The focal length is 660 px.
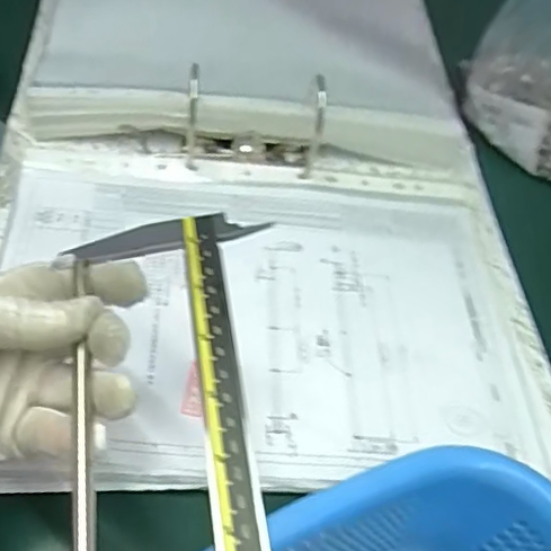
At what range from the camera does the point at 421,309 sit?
1.323 ft

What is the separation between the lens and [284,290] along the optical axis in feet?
1.318

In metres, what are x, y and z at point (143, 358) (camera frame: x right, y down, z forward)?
(-0.071, 0.045, 0.345)

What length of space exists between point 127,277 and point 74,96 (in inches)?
8.75

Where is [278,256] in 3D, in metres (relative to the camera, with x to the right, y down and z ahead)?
(0.001, -0.011, 0.416)

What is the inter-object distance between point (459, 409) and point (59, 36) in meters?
0.392

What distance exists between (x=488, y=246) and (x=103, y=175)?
25.9 centimetres

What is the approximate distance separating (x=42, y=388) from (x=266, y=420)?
4.92 inches

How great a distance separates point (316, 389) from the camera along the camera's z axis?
1.171ft

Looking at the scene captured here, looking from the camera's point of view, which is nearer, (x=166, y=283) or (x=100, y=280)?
(x=100, y=280)

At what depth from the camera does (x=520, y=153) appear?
20.26 inches

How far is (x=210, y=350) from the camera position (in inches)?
9.78

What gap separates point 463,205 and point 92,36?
300mm

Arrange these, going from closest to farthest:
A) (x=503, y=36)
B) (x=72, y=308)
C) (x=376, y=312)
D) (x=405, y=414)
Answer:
(x=72, y=308)
(x=405, y=414)
(x=376, y=312)
(x=503, y=36)

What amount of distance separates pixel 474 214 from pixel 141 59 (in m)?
0.262

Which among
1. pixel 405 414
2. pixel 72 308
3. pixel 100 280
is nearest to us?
pixel 72 308

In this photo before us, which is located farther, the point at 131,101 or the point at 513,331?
the point at 131,101

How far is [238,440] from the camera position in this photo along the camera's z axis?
22.5 cm

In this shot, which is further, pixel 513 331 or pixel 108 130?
pixel 108 130

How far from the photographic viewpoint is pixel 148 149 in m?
0.464

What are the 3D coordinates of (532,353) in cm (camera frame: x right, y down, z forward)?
(15.0, 4.7, 40.2)

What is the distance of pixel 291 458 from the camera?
1.070ft

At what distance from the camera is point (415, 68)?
1.723ft
